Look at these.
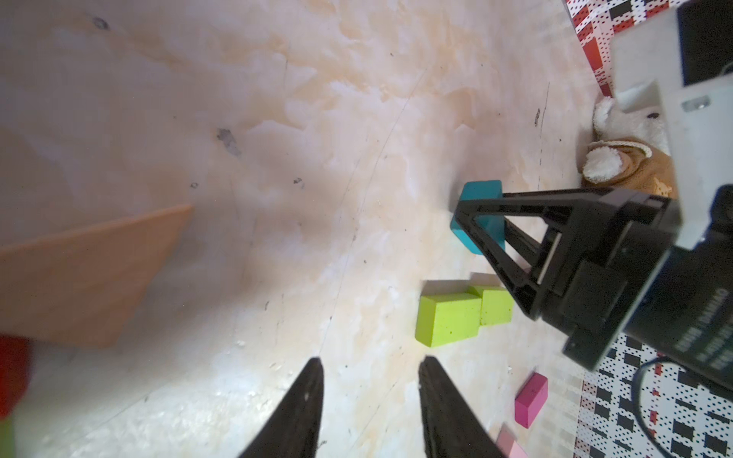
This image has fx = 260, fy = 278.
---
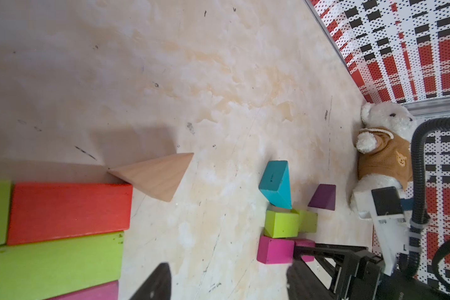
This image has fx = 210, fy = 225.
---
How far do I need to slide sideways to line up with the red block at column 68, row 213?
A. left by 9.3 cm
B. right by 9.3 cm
A. left by 9.3 cm
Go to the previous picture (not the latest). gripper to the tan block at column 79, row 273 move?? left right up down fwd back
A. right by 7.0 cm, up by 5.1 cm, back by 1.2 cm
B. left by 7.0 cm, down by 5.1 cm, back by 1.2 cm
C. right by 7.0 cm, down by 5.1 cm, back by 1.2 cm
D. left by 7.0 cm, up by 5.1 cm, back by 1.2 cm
D. left by 7.0 cm, up by 5.1 cm, back by 1.2 cm
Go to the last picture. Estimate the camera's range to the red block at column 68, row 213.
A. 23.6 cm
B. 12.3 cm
B. 12.3 cm
